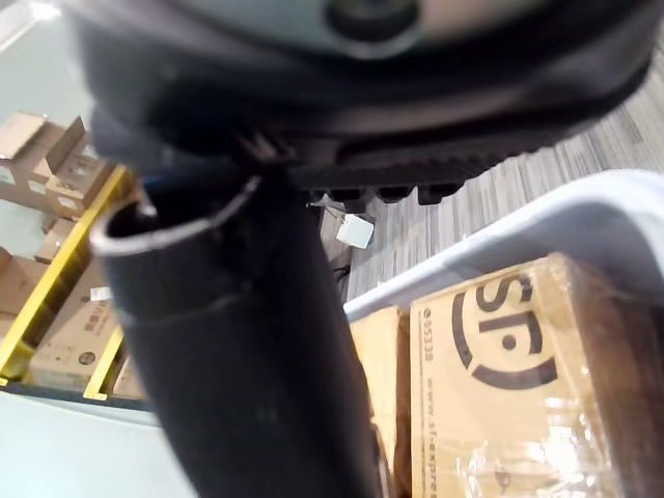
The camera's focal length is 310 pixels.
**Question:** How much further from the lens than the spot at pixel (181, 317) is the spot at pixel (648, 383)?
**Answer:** 10.3cm.

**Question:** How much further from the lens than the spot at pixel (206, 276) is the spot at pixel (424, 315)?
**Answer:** 21.0cm.

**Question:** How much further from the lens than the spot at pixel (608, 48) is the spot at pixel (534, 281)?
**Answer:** 13.1cm.

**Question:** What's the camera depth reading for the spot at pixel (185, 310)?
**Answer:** 4.4cm.

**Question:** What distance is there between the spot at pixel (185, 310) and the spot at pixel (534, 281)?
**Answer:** 18.6cm.

